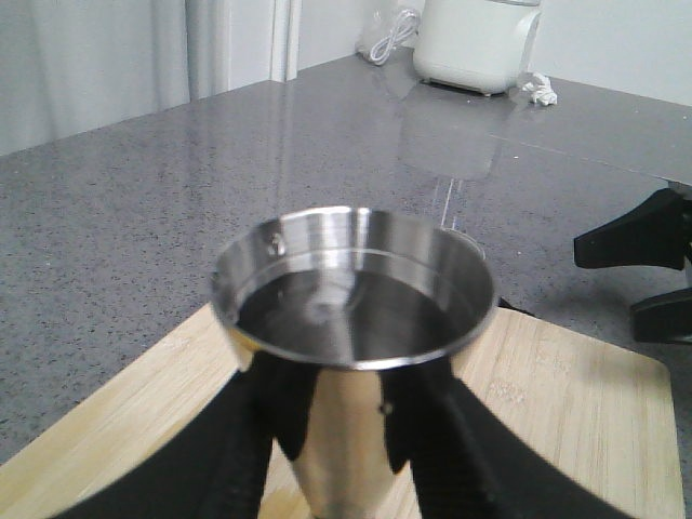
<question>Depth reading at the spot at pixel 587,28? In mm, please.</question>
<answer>1195 mm</answer>
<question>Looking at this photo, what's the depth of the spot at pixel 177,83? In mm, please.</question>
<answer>716 mm</answer>
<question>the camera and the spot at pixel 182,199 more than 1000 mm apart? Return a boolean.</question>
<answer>False</answer>
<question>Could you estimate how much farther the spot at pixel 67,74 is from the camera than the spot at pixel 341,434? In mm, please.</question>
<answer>495 mm</answer>
